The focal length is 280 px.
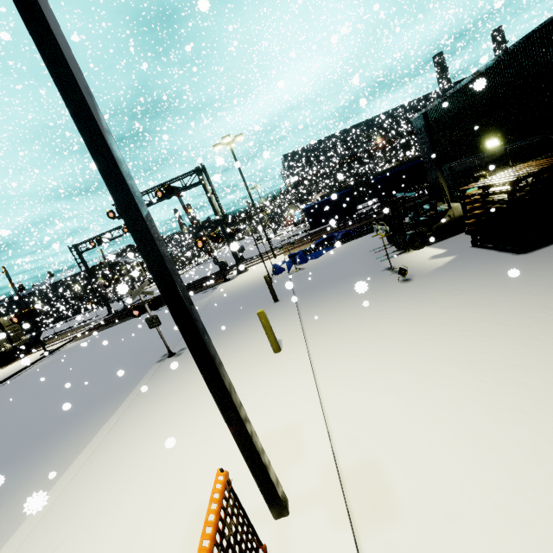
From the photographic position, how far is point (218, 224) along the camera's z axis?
2166 centimetres

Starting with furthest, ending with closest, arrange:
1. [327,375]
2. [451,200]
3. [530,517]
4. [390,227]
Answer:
[451,200] → [390,227] → [327,375] → [530,517]

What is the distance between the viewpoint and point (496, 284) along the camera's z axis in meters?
6.30

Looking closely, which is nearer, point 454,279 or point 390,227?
point 454,279

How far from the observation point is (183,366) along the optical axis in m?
8.47

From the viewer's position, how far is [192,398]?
6.43 meters

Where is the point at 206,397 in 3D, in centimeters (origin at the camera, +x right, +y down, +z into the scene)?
(-156, 273, 621)

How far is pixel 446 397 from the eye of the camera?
3959 millimetres

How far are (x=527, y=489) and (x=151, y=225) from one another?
4.31 m

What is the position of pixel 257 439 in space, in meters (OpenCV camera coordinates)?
(-0.21, 1.80, 3.05)

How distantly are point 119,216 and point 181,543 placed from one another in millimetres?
22877

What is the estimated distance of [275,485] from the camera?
3033mm

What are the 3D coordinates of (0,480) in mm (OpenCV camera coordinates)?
(-4403, 3259, 4410)

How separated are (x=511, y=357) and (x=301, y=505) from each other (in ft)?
12.1

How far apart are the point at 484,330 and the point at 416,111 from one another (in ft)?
229

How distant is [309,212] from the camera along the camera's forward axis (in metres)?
21.7

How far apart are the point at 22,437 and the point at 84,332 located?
19276mm

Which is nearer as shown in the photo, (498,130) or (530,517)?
(530,517)

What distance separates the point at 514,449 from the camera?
2.99 meters

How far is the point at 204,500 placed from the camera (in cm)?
369

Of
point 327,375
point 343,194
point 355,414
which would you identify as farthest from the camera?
point 343,194

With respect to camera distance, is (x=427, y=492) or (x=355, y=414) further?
(x=355, y=414)

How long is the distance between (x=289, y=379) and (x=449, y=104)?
1203cm
